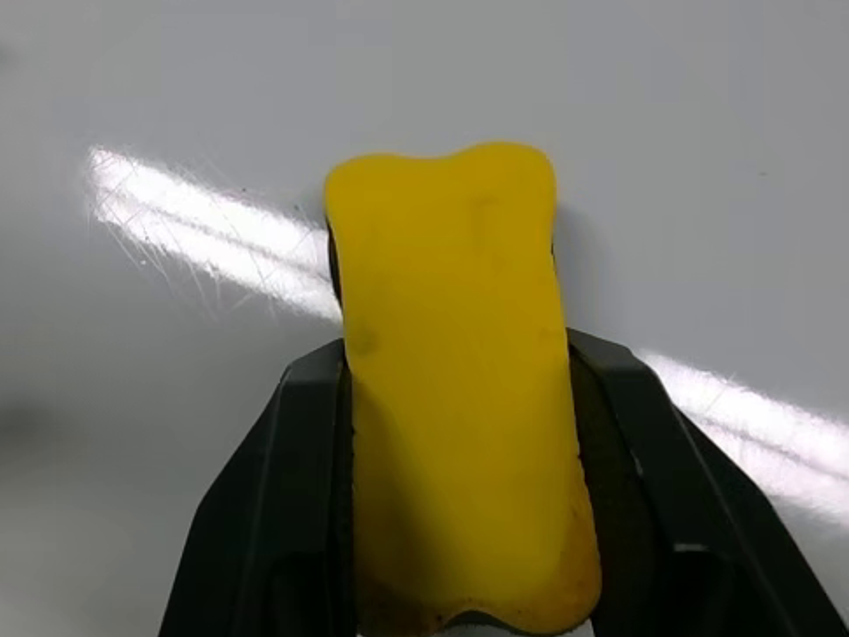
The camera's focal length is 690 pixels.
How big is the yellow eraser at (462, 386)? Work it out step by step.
Real span ≈ 6.2 cm
Endpoints: (444, 158), (480, 613)
Span in the image = sqrt((480 - 444)^2 + (613 - 158)^2) = 456 px
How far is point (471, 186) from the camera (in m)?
0.10
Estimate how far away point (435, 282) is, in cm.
9.5
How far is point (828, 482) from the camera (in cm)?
10.3
